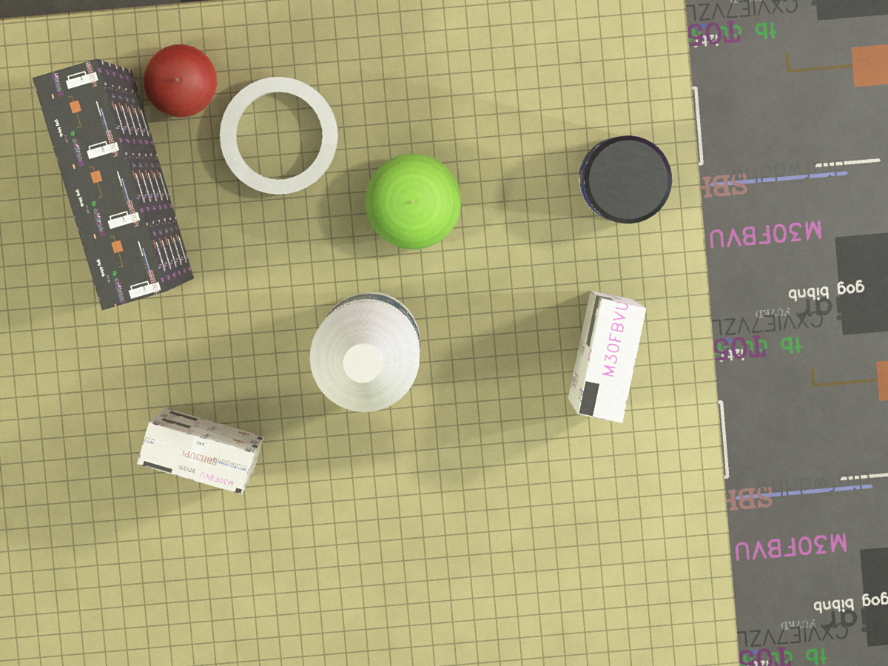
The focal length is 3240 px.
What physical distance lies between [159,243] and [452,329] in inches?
13.49

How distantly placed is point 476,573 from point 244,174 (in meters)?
0.404

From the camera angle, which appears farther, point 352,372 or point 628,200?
point 628,200

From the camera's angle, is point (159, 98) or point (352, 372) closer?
point (352, 372)

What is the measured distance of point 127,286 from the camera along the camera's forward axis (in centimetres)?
252.8

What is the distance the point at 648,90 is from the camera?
2820 millimetres

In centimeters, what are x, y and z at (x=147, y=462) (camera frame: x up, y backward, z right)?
(-10.7, -267.2, -24.4)

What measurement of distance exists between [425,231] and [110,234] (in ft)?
1.104

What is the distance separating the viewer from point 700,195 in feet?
9.272

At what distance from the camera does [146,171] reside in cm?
267.0

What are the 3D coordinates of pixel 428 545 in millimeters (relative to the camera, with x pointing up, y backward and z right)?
(-186, -2840, -14)

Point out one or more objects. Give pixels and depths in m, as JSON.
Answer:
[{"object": "bottle", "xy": [366, 352], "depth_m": 2.519}]

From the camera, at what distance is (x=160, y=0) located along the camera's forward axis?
3540 mm

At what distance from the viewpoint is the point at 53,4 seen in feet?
11.613

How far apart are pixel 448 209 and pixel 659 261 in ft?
0.662

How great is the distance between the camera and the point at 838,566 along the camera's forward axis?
11.727 ft

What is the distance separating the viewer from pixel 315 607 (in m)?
2.842
